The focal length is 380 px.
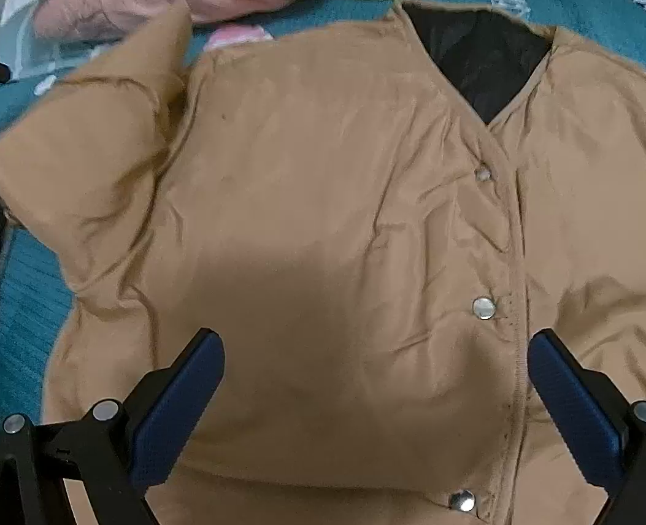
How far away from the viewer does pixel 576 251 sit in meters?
0.159

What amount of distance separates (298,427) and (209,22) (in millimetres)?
378

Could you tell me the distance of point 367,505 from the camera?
0.409 ft

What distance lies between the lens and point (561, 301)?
0.494ft

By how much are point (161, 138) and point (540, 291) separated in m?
0.227

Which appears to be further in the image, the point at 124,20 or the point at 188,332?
the point at 124,20

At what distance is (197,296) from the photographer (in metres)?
0.182

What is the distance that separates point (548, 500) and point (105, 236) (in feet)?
0.818

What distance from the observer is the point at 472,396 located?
135mm

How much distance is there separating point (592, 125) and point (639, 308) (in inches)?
5.13

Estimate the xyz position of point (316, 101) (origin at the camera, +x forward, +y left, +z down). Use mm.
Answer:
(234, 6, -106)

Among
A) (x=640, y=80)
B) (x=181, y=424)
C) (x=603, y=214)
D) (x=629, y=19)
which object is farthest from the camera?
(x=629, y=19)

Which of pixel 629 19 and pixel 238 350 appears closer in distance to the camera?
pixel 238 350

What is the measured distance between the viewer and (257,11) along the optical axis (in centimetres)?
30.1

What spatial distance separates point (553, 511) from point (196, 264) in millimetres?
209

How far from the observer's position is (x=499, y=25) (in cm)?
23.4

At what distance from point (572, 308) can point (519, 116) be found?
0.131 metres

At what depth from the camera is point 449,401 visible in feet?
0.442

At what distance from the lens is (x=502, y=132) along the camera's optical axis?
0.202 metres

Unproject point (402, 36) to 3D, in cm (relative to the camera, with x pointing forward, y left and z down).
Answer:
(24.5, -5.6, -17.1)

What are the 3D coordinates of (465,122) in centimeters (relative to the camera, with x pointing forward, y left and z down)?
(20.7, -8.6, -8.5)

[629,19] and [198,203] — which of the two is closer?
[198,203]

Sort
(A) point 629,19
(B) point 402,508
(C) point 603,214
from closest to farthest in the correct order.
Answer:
1. (B) point 402,508
2. (C) point 603,214
3. (A) point 629,19
